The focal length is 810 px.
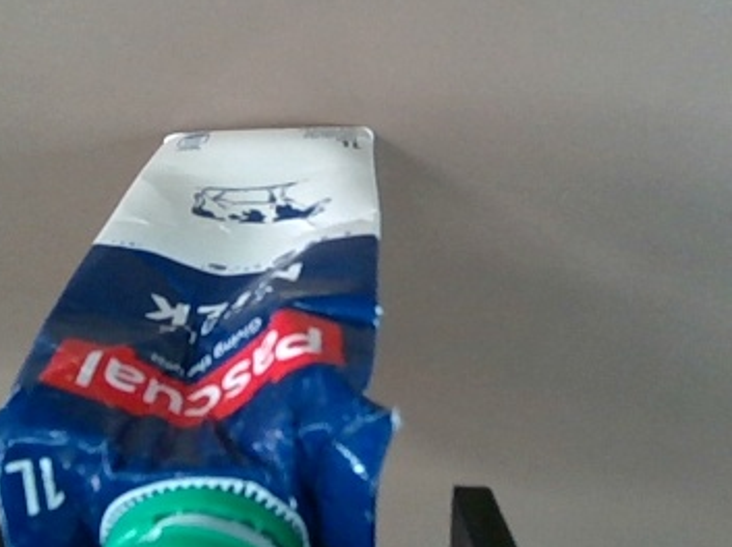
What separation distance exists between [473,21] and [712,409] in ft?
0.593

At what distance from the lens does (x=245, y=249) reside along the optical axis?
19.2 cm

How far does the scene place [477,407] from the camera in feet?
1.064

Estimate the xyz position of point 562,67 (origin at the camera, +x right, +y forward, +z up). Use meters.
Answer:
(0.067, 0.274, 0.071)

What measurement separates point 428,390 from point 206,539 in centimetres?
21.9

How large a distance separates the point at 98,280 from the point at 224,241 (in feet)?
0.123

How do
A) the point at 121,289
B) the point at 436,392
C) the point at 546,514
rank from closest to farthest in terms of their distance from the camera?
1. the point at 121,289
2. the point at 436,392
3. the point at 546,514

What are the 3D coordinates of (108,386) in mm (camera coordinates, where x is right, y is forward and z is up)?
(-42, 129, -18)

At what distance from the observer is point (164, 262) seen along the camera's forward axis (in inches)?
7.15

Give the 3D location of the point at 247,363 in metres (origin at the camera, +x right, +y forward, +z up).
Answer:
(-0.020, 0.135, -0.015)

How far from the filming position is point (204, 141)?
25.9 centimetres

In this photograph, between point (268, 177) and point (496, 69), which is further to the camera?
point (496, 69)

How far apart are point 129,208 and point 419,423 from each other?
0.166 meters

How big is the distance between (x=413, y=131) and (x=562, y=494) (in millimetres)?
166

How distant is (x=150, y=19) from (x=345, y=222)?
12.1cm

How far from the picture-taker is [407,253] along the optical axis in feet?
0.981

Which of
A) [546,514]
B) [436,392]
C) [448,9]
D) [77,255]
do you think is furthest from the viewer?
[546,514]

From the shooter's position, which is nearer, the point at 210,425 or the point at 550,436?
the point at 210,425

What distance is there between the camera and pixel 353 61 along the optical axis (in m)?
0.272

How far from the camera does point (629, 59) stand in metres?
0.273

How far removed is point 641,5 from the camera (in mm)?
267

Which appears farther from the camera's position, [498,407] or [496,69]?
[498,407]

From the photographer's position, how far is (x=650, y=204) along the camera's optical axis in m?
0.294
